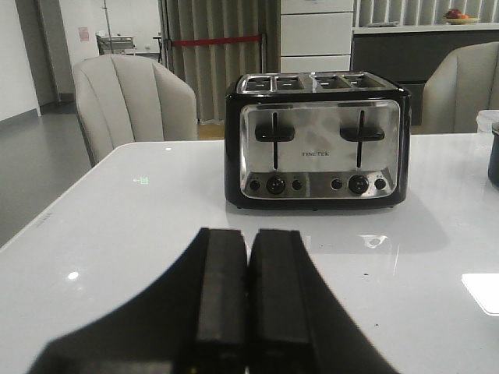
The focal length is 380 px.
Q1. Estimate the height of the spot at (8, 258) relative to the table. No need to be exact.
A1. 0 cm

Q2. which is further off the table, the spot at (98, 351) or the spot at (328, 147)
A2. the spot at (98, 351)

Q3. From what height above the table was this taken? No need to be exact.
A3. 26 cm

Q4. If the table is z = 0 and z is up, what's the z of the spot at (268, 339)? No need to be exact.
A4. 21 cm

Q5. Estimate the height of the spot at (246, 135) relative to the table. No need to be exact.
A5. 12 cm

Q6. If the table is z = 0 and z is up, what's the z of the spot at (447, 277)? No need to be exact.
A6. 0 cm

